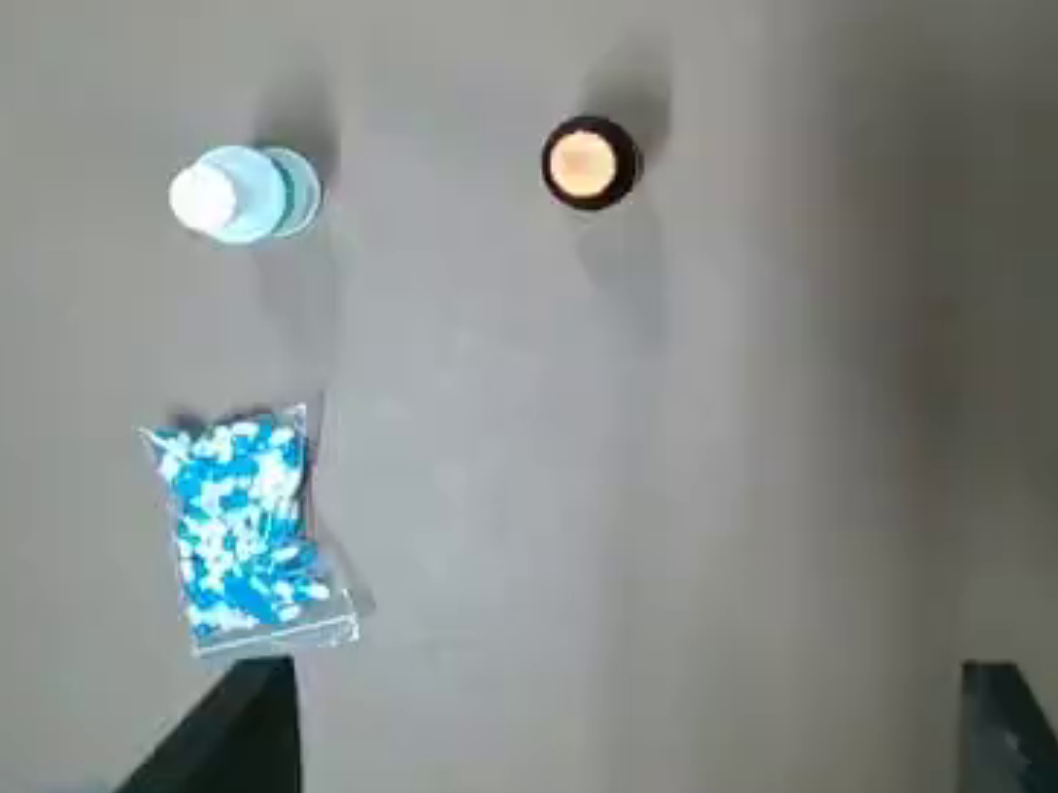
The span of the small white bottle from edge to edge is 4.5 cm.
